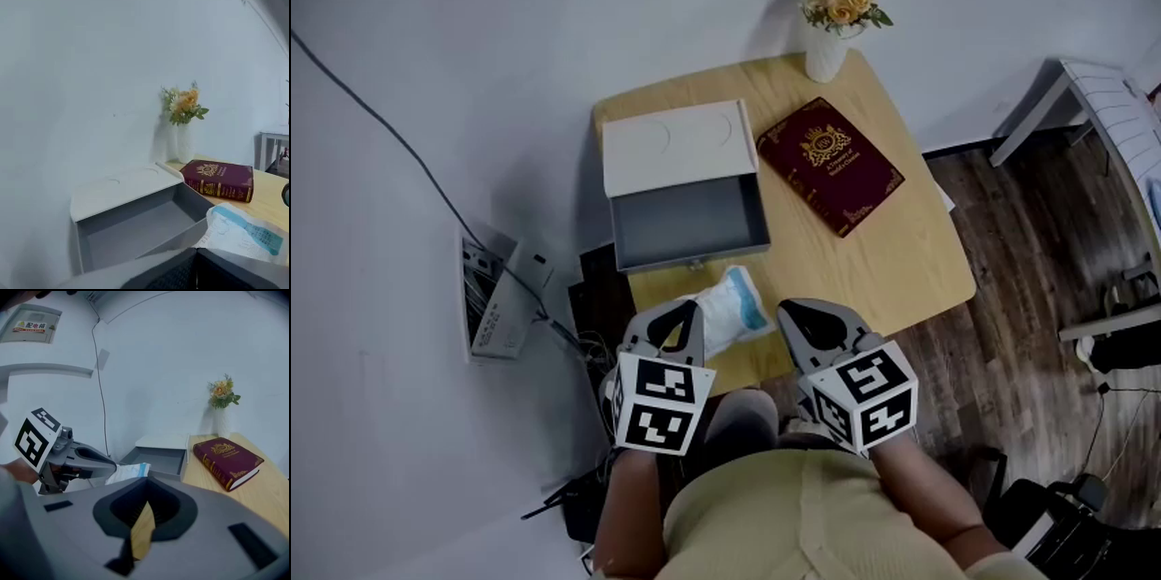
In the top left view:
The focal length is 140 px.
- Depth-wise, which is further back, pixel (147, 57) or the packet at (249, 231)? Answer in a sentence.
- Of pixel (147, 57) and the packet at (249, 231), the one with the larger depth is pixel (147, 57).
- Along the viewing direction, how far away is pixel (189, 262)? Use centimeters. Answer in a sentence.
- The distance from the camera to pixel (189, 262) comes out to 7.1 cm.
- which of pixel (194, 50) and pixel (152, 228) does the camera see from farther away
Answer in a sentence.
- Looking at pixel (194, 50) and pixel (152, 228), the one further back is pixel (194, 50).
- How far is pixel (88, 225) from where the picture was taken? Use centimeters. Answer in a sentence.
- Looking through the camera, pixel (88, 225) is about 25.3 cm away.
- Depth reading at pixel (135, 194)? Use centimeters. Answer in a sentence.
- Judging by eye, pixel (135, 194) is 27.7 cm from the camera.
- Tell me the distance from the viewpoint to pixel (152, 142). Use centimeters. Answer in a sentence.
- The depth at pixel (152, 142) is 60.4 cm.
